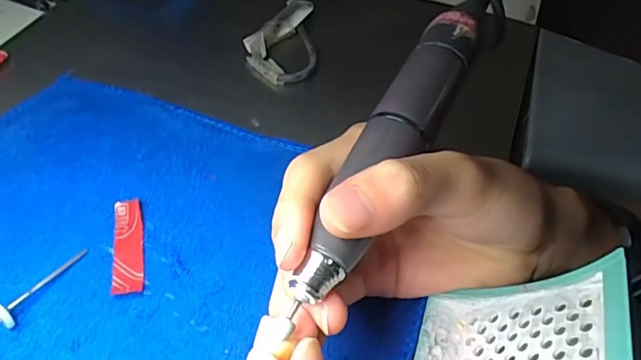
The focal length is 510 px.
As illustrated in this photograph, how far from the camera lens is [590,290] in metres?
0.19

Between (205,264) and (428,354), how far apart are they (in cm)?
11.3

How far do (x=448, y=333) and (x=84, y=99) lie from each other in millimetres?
262

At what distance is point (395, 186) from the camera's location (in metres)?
0.17

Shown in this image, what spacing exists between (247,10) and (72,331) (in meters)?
0.28

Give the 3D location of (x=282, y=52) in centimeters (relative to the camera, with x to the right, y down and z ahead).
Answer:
(-2.7, -9.1, 36.3)

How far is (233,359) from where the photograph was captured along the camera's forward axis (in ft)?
0.73

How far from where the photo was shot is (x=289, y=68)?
346 millimetres

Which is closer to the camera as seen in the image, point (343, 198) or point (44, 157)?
point (343, 198)

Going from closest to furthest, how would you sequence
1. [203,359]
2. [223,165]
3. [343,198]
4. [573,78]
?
[343,198]
[203,359]
[223,165]
[573,78]

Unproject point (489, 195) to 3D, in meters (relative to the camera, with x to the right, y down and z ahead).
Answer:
(0.064, 0.006, 0.193)

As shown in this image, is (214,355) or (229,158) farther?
(229,158)

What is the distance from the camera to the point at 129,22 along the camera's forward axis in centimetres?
39.5

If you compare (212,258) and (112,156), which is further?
(112,156)

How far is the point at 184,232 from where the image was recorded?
262 millimetres

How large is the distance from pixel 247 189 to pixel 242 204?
1.1 centimetres

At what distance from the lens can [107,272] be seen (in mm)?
245

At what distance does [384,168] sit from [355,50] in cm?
23.1

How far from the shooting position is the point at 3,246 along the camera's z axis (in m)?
0.25

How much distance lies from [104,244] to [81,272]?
0.02m

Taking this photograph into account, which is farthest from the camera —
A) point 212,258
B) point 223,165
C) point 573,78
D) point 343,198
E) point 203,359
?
point 573,78

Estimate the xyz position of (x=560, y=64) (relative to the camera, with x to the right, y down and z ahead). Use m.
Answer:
(0.184, -0.088, 0.393)

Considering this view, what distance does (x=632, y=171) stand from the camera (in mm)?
334
